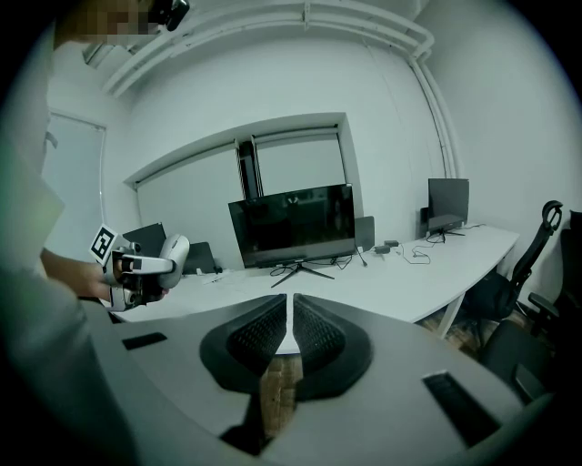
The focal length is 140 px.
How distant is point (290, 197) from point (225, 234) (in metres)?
0.725

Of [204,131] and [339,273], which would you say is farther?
[204,131]

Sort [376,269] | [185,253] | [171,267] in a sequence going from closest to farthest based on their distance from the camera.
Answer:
[171,267] → [185,253] → [376,269]

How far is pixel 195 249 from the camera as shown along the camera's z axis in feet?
2.921

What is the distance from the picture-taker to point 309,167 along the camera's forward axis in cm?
103.2

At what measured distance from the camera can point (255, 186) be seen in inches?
42.49

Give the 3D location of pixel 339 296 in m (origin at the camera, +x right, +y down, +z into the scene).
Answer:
(0.202, 0.280, 0.540)

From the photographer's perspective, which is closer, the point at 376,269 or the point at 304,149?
the point at 376,269

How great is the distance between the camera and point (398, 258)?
2.337 feet

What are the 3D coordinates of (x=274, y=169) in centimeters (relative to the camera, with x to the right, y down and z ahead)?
(-14.3, -48.0, 103.1)

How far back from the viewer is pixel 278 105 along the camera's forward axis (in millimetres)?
761

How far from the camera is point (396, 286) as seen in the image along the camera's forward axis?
19.73 inches

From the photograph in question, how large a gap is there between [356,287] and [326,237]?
0.280 meters

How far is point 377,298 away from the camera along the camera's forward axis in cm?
47.2

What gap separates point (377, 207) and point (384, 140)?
51.5 centimetres

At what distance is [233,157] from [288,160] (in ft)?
1.450

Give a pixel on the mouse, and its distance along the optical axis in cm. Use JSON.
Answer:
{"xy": [172, 254], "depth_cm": 20.9}

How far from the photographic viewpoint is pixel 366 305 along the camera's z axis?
455 mm
